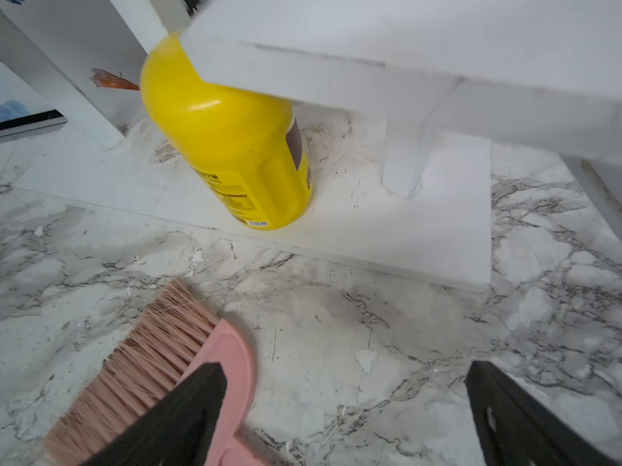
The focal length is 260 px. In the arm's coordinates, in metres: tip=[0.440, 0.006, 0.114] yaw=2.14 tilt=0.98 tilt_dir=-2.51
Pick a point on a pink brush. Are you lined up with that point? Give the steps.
Pink brush: pixel (156, 342)
Where the gripper would land if lowered vertically: (350, 385)
Offset right in the picture ~ -0.141 m
Offset up in the picture ~ 0.025 m
Picture right, in the arm's axes = (cos(yaw), sin(yaw)) = (cos(2.14), sin(2.14)) = (-0.539, 0.842)
Picture up, in the arm's axes = (-sin(yaw), cos(yaw)) = (-0.842, -0.539)
Move = offset right * picture right + offset up * picture up = -0.141 * (-0.539, 0.842) + 0.025 * (-0.842, -0.539) = (0.055, -0.132) m
Goal = tip + move = (0.440, 0.006) + (0.055, -0.132) = (0.495, -0.126) m
Length of the move = sqrt(0.055**2 + (-0.132)**2) = 0.143 m
Lined up (within 0.02 m)? 0.143 >= 0.02, so no
